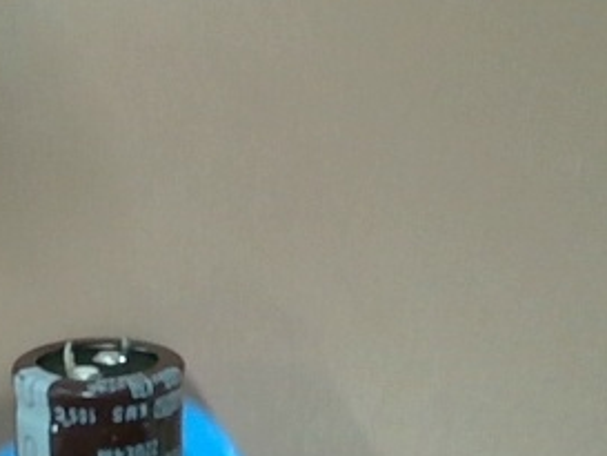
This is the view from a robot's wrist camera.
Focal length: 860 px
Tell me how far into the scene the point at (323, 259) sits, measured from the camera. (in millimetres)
about 325 mm
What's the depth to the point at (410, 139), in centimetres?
about 32.9 cm
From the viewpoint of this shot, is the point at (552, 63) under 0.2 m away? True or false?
false
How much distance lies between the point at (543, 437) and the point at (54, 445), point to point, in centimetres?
about 24.8 cm
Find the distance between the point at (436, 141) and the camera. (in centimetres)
about 33.1 cm
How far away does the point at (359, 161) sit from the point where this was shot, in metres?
about 0.326 m
